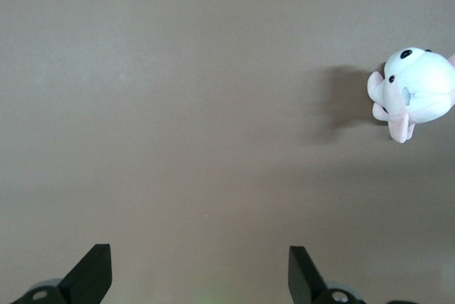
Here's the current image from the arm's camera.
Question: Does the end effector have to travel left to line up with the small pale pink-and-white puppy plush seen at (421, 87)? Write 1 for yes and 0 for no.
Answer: 0

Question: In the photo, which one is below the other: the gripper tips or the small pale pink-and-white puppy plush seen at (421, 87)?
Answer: the gripper tips

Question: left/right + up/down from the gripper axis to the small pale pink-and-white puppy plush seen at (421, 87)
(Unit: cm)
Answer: right: 29.4 centimetres, up: 12.9 centimetres

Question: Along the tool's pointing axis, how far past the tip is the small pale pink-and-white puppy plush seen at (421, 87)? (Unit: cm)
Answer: ~27.1 centimetres

